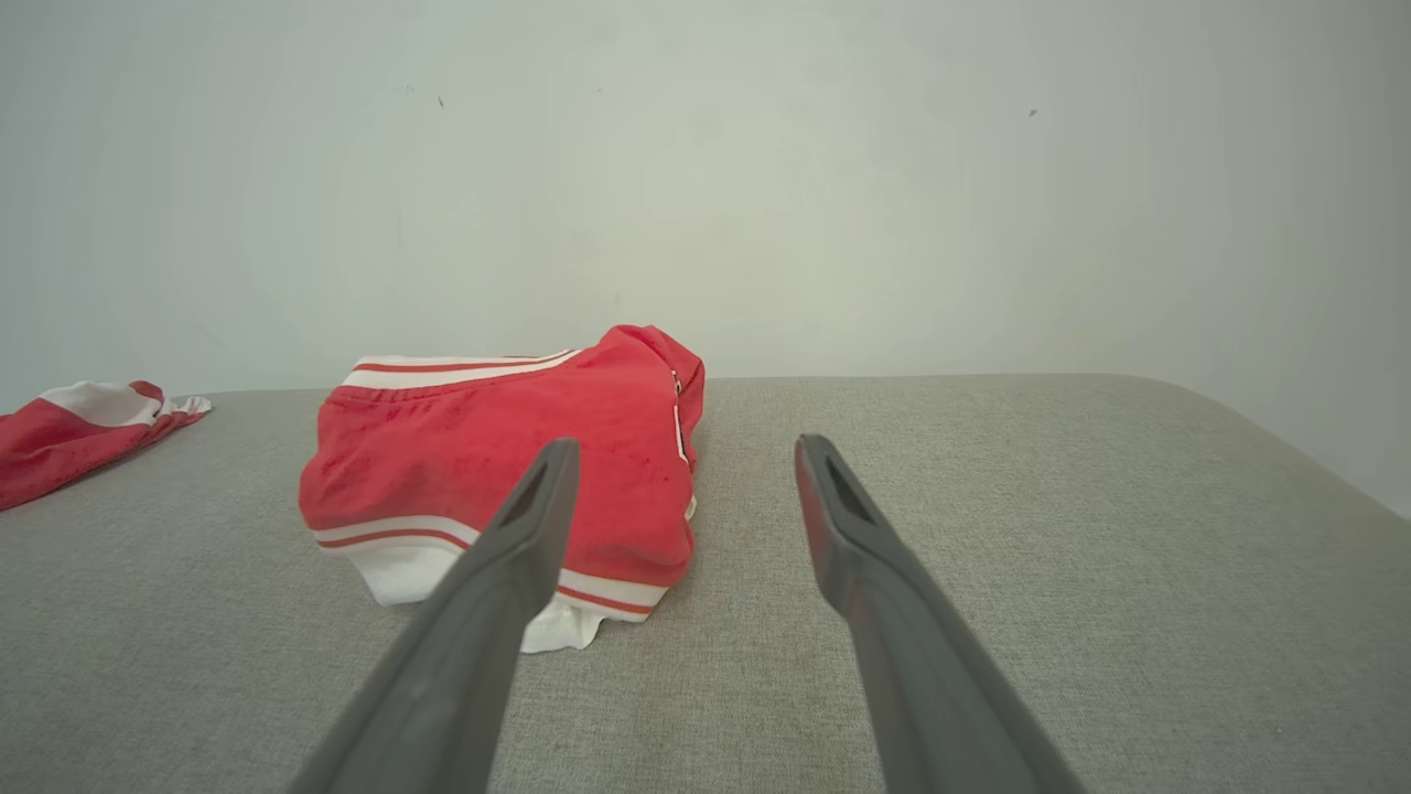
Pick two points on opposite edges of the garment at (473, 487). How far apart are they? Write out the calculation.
Real size ≈ 15.3 cm
Edge pixels: (300, 487), (691, 487)
Apparent size = 691 - 300 = 391 px
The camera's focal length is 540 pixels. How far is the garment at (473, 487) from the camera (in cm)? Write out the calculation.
Distance = focal length · real size / apparent size = 540 · 15.3 / 391 = 21.1 cm
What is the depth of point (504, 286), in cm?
61.5
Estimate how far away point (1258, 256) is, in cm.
51.5
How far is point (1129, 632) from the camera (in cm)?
21.5
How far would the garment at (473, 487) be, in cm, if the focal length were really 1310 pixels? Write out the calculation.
Distance = focal length · real size / apparent size = 1310 · 15.3 / 391 = 51.3 cm
